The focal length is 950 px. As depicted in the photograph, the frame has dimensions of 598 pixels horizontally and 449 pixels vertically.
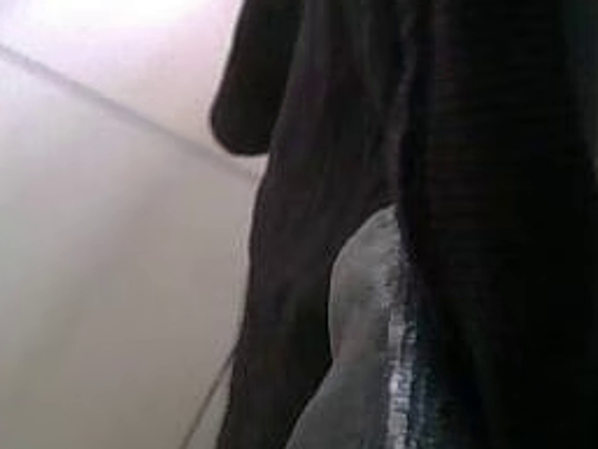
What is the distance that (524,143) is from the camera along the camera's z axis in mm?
58

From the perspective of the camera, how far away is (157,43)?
33.80 inches

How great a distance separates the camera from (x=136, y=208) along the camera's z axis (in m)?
0.82

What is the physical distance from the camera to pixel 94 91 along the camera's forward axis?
2.759 feet

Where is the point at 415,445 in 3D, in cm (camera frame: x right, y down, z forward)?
(0.7, 1.4, 5.9)

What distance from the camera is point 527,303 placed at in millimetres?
60

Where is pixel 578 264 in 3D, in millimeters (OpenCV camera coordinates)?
(18, 3, 60)

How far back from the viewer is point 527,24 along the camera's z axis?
5.8cm

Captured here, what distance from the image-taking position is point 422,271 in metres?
0.07

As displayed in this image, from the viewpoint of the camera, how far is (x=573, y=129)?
0.06 m

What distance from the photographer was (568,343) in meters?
0.06
